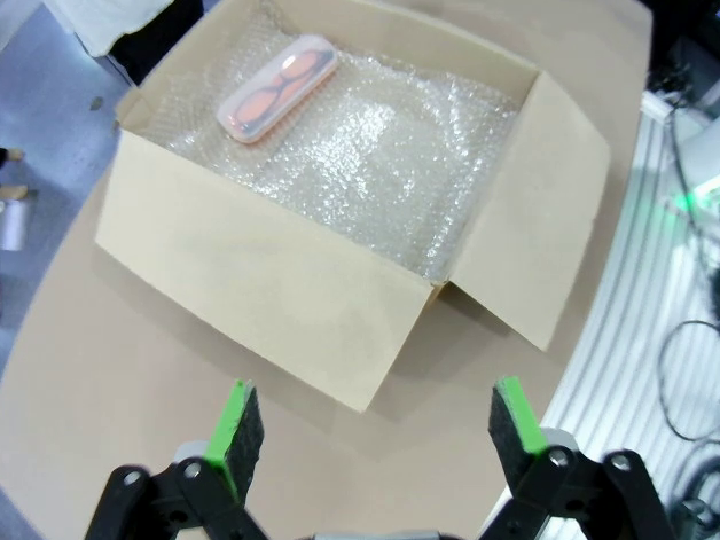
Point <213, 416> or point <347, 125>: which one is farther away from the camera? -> Depth comparison of point <213, 416> and point <347, 125>: the farther is point <347, 125>.
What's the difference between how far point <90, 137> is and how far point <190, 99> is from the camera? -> The extra depth of point <90, 137> over point <190, 99> is 115.6 cm.
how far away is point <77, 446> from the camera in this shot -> Point <77, 446> has a depth from the camera of 38.1 cm.
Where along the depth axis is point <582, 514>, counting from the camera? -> Point <582, 514> appears at a camera distance of 8.5 cm.
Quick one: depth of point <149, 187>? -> The camera is separated from point <149, 187> by 36.2 cm.
